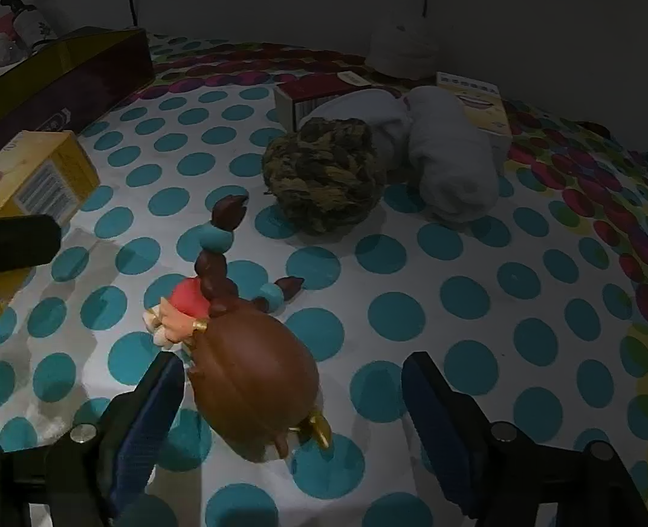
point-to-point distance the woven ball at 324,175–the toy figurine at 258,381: 0.087m
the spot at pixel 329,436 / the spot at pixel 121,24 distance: 0.596m
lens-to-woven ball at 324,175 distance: 0.147m
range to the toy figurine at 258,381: 0.093m
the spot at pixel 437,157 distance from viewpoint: 0.168m
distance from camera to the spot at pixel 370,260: 0.172m
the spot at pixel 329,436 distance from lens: 0.117m
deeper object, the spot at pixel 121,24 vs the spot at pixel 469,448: The spot at pixel 121,24
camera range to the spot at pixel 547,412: 0.124m
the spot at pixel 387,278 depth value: 0.165m
